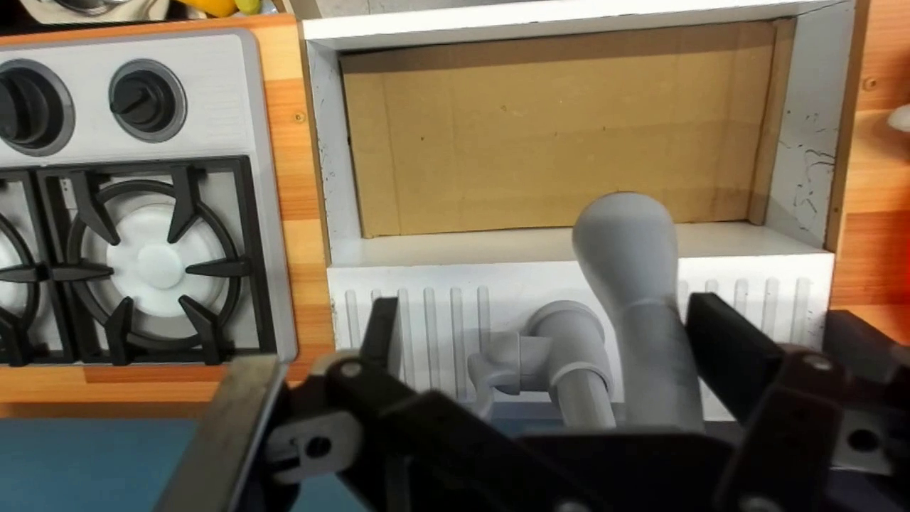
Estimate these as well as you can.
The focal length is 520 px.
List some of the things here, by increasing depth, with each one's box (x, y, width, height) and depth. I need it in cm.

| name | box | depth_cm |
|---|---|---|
| gray plastic pipe faucet | [468, 301, 148, 128] | 30.5 |
| silver gas stove | [0, 31, 296, 335] | 34.5 |
| brown cardboard sheet | [341, 21, 435, 216] | 42.4 |

